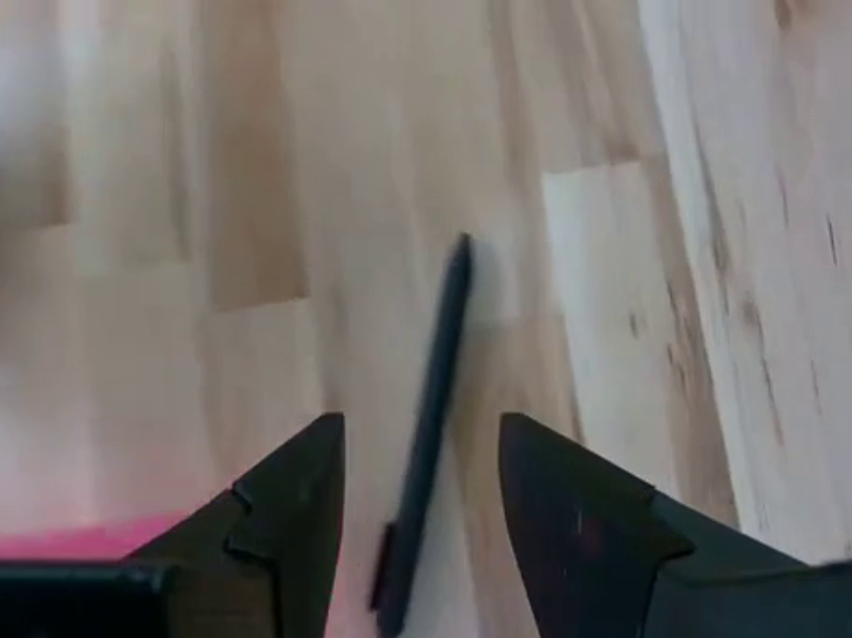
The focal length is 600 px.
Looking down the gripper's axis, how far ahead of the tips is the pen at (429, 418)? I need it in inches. Something like 3.6 inches.
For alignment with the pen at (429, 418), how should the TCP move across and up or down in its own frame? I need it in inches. Move 0.3 inches to the right and 1.6 inches down.
